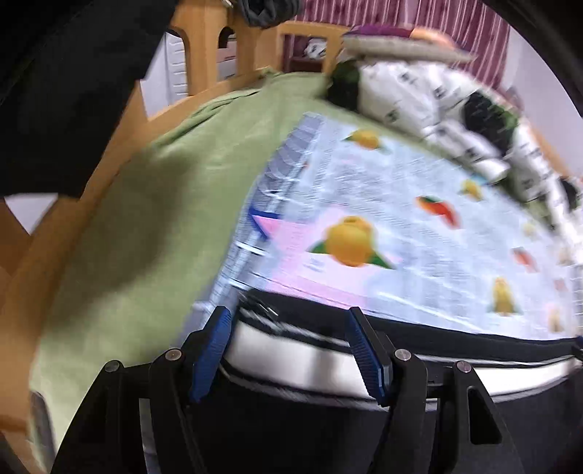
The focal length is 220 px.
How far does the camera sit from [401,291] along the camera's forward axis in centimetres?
18.9

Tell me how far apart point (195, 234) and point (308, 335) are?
14.3 cm

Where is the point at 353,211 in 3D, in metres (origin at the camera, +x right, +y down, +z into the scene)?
(0.073, -0.047, 0.242)

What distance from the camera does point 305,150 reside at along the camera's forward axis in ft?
1.008

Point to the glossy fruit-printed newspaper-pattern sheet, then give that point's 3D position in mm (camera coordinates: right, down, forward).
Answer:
(419, 219), at (167, -43, 247)

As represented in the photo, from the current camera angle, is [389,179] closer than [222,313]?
No

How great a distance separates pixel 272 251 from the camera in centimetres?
20.5

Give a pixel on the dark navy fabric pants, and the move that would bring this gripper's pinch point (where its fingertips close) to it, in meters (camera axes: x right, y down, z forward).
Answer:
(292, 430), offset (0.003, 0.079, -0.020)

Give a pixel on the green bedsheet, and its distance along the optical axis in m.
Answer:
[128, 237], 0.190 m

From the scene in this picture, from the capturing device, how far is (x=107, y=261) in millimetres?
169

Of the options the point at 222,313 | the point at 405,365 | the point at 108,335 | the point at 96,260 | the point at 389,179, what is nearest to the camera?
the point at 405,365

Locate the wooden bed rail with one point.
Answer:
(204,62)

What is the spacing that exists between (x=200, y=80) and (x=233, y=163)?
0.275 m

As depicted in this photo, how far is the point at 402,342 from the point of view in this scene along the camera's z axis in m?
0.141

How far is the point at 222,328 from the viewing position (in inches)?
3.95

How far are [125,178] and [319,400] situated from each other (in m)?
0.329

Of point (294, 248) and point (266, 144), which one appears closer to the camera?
point (294, 248)

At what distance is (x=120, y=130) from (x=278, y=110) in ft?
1.002

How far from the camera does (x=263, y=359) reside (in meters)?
0.132

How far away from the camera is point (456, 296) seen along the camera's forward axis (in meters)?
0.189

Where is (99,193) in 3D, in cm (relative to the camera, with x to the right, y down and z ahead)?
(-24.3, -7.7, 20.5)
